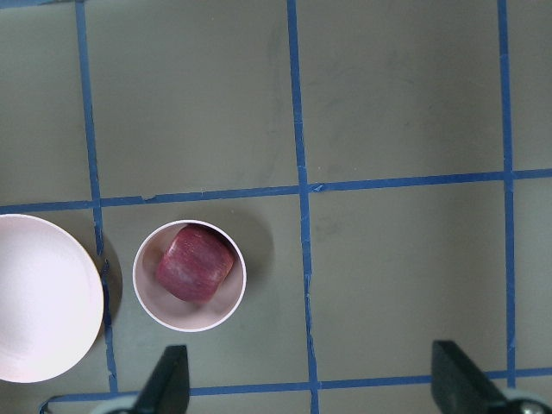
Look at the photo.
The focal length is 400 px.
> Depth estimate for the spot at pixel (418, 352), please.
Around 47 centimeters
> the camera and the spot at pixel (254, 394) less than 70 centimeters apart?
Yes
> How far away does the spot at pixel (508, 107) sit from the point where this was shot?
Around 45 centimeters
